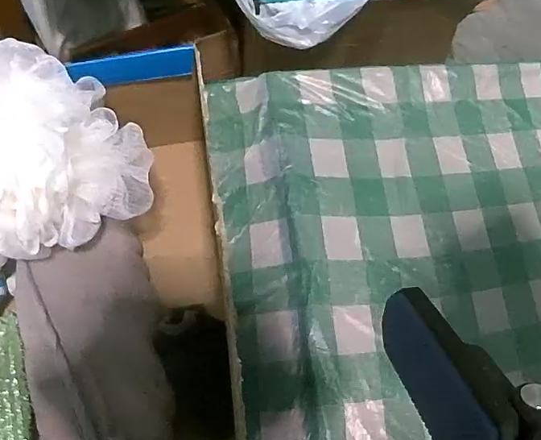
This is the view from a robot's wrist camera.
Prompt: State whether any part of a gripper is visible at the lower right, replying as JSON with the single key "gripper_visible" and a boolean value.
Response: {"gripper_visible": true}

Prompt: What's the camera depth reading for pixel (197, 105)? Use a full sentence.
Response: Pixel (197, 105) lies at roughly 36.5 cm from the camera.

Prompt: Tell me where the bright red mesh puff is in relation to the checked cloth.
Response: To its left, but the puff is white.

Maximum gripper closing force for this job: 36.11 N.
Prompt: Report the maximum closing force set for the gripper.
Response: 36.11 N

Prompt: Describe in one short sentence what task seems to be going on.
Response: A gripper seems to be moving items between a box and a cloth-covered surface, though it isn't clear which way.

Prompt: From where this photo was taken, how far away is pixel (501, 53)? Use a full sentence.
Response: From the viewpoint of this photo, pixel (501, 53) is 96.6 cm away.

